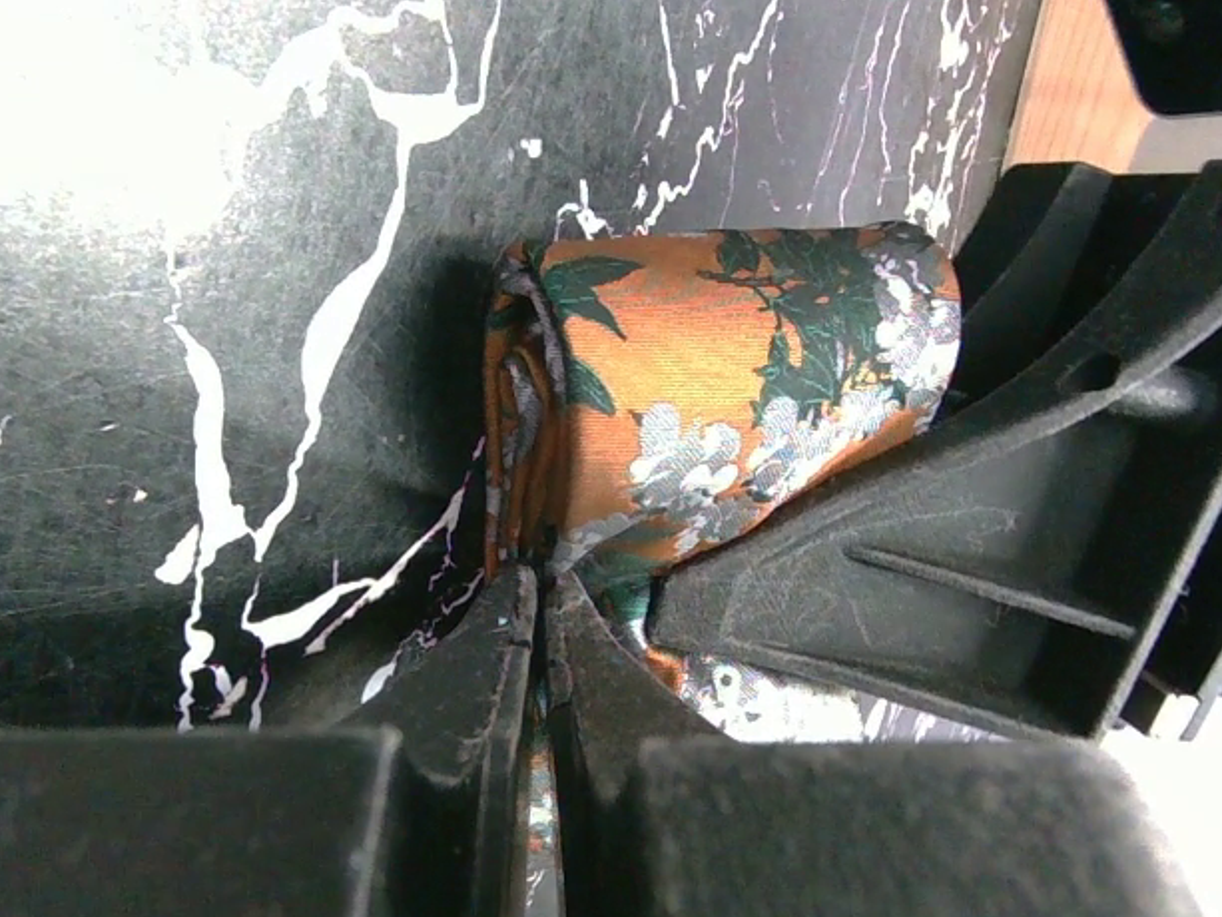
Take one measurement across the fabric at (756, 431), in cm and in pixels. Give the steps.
Physical size ≈ 7.3 cm
Endpoints: (487, 444), (928, 423)
Apparent size = √((928 − 487)² + (444 − 423)²) = 441 px
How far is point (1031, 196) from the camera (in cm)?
17.4
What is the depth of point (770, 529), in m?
0.14
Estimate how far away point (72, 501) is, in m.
0.10
